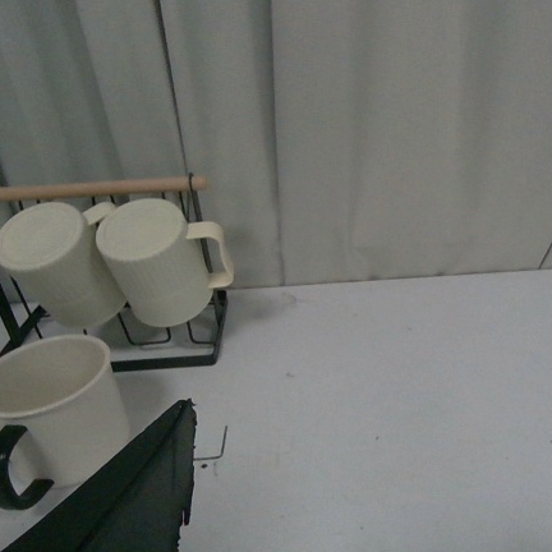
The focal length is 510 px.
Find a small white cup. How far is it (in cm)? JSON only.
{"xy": [46, 249], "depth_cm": 42.1}
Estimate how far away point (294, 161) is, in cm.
54.0
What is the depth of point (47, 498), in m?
0.386
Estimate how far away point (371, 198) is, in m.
0.582
